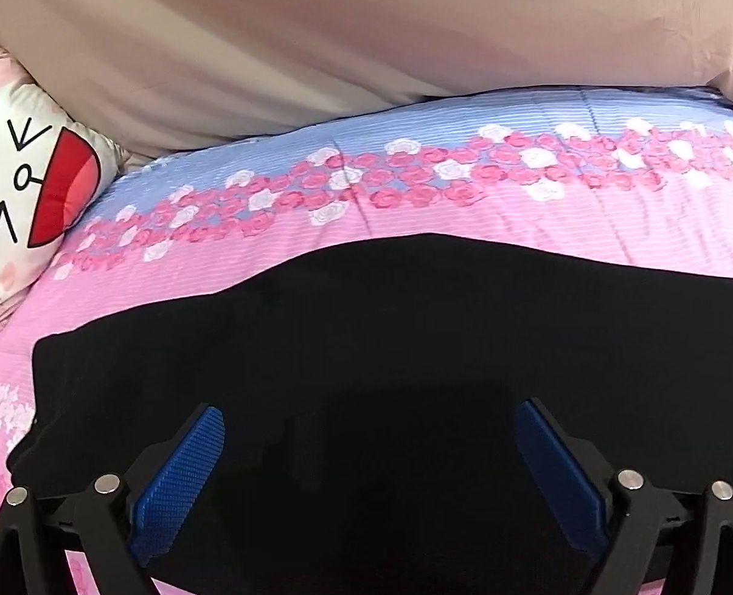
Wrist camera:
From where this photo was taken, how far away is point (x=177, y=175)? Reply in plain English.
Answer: The photo places point (x=177, y=175) at a depth of 459 mm.
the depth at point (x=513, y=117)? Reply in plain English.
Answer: The estimated depth of point (x=513, y=117) from the camera is 364 mm.
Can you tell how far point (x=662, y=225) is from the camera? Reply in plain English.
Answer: Point (x=662, y=225) sits 230 mm from the camera.
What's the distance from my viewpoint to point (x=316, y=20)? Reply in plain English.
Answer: From where the picture was taken, point (x=316, y=20) is about 291 mm away.
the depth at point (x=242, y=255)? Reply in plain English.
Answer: Point (x=242, y=255) has a depth from the camera of 309 mm.
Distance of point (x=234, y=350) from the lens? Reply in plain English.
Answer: The z-distance from the camera to point (x=234, y=350) is 216 mm.
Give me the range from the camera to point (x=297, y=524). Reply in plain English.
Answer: The range from the camera to point (x=297, y=524) is 147 mm.
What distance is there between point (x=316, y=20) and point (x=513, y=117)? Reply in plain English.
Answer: A straight line from point (x=316, y=20) to point (x=513, y=117) would be 236 mm long.
